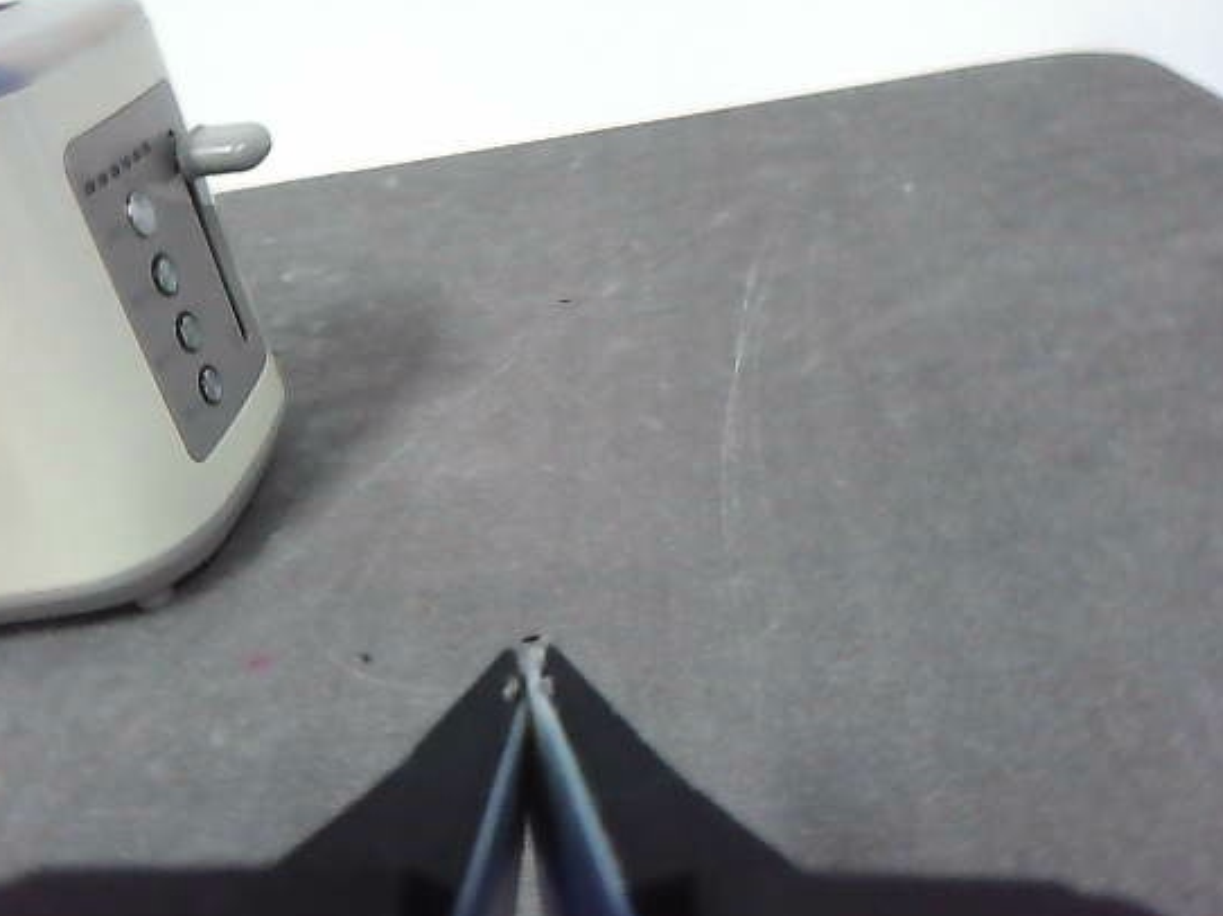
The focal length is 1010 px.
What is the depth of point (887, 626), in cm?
29.0
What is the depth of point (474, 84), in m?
0.716
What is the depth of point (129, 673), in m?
0.333
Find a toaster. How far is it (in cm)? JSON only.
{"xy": [3, 326], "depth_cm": 28.9}
